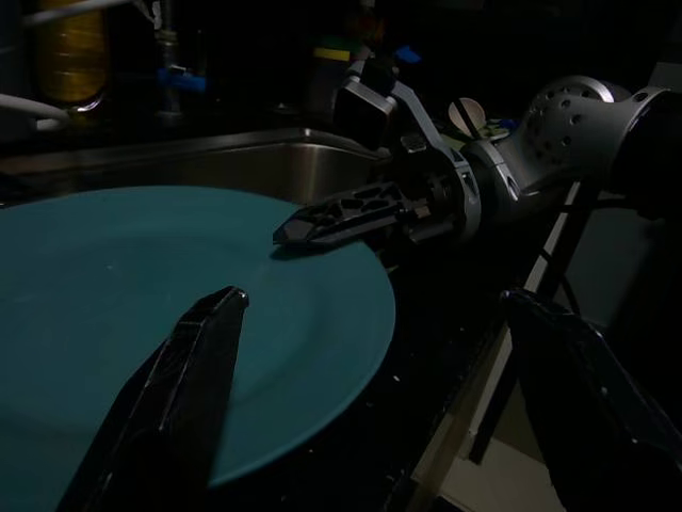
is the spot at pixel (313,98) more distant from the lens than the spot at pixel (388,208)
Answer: yes
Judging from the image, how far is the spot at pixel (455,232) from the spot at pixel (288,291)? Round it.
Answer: 12 centimeters
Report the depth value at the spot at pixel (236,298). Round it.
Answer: 11 centimeters
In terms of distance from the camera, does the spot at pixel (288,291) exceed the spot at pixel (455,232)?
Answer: no
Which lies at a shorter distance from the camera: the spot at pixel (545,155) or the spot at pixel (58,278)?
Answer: the spot at pixel (58,278)
